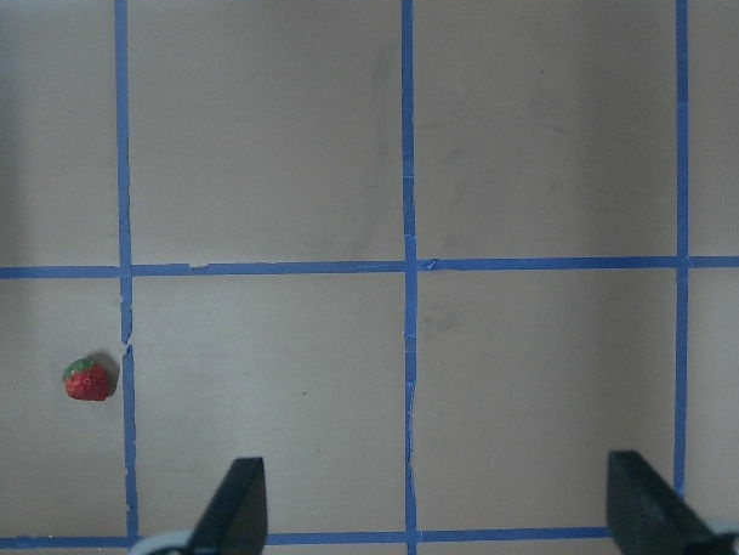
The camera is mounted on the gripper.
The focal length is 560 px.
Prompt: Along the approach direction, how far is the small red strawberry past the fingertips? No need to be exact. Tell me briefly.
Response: 0.29 m along the approach axis.

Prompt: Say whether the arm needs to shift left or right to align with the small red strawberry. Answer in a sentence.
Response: I'd say left.

